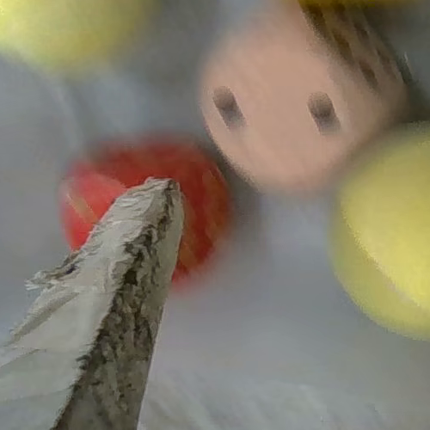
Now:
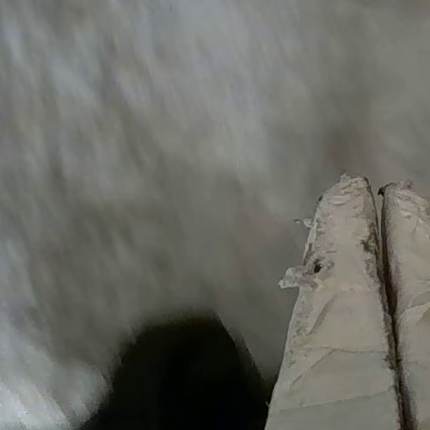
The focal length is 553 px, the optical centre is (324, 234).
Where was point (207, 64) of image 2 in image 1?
out of view
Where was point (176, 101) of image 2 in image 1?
out of view
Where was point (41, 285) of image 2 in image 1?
out of view
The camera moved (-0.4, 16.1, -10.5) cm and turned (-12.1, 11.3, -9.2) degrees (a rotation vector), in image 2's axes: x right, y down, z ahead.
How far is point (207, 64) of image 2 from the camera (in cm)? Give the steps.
Match in image 1: out of view, so can't triangulate
Depth by eye: about 40.9 cm
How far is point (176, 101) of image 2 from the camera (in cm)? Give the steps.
Match in image 1: out of view, so can't triangulate
Depth by eye: about 43.4 cm
